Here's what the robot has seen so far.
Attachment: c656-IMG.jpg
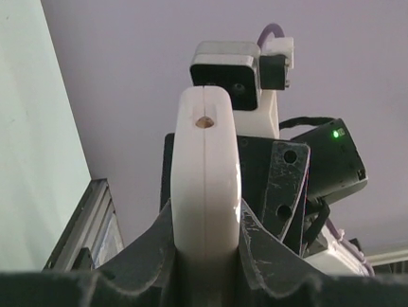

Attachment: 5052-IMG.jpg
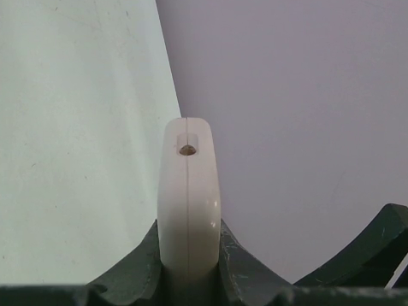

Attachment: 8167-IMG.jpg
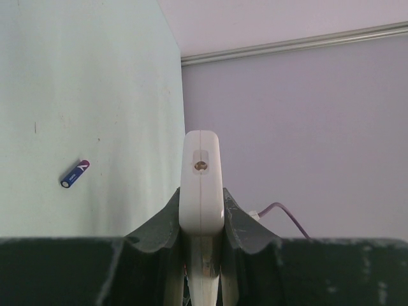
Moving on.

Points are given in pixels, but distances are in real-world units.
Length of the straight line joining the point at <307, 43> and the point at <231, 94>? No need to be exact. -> ~32 centimeters
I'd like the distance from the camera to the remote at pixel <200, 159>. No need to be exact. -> ~11 centimeters
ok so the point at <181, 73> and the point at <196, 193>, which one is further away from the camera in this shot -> The point at <181, 73>
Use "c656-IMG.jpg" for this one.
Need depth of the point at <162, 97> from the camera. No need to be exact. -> ~71 centimeters
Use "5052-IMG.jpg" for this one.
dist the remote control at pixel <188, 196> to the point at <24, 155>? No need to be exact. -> ~22 centimeters
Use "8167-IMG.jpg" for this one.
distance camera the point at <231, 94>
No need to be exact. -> ~92 centimeters
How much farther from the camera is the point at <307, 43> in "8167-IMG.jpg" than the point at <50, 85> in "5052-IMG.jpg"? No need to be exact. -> 56 centimeters
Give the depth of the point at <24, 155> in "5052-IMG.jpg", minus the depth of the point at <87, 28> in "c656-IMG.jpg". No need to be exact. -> -40 centimeters
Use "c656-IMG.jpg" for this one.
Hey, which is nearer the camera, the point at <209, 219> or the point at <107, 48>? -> The point at <209, 219>
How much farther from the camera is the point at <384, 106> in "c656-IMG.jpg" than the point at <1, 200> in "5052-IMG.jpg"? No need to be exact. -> 50 centimeters
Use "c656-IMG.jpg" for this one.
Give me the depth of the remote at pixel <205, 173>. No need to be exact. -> ~9 centimeters
